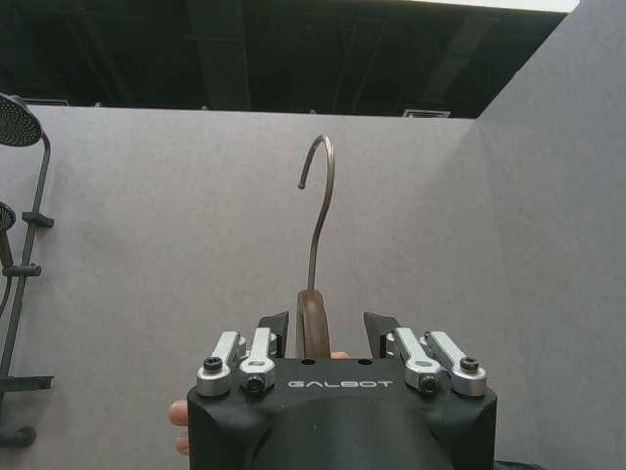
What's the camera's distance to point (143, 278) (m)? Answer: 1.17 metres
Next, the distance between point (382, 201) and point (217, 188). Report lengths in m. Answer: 0.67 metres
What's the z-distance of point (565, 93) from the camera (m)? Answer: 1.12 metres
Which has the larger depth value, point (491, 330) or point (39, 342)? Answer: Point (491, 330)
